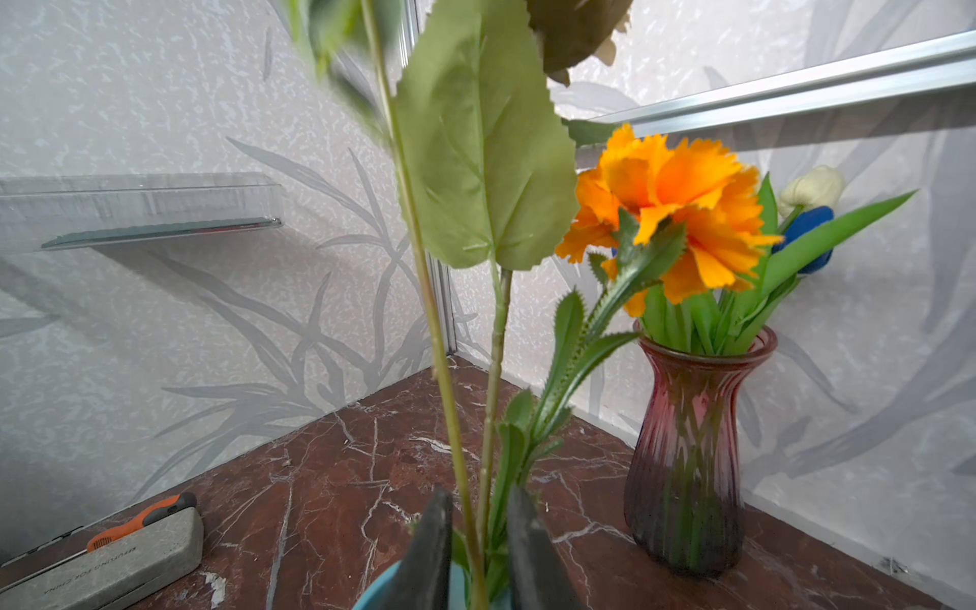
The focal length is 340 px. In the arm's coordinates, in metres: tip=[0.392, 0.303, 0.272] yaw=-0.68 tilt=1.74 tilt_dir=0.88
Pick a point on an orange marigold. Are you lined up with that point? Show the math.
Orange marigold: at (689, 183)
Where the gripper would land, going straight down: (479, 581)
Gap right in the image ≈ 0.080 m
Gap up in the image ≈ 0.044 m
Image right, in the arm's axes = (cos(yaw), sin(yaw)) = (cos(-0.68), sin(-0.68)) = (0.778, -0.629)
Image up, in the arm's axes = (-sin(yaw), cos(yaw)) = (0.629, 0.778)
Move = gap right × image right + gap up × image up = 0.080 × (0.778, -0.629) + 0.044 × (0.629, 0.778) = (0.090, -0.016) m
Goal = tip + move = (0.392, 0.303) + (0.090, -0.016) = (0.482, 0.287) m
Length of the move = √(0.090² + (-0.016)²) = 0.091 m
Lined up (within 0.02 m)? 0.091 ≥ 0.02, so no
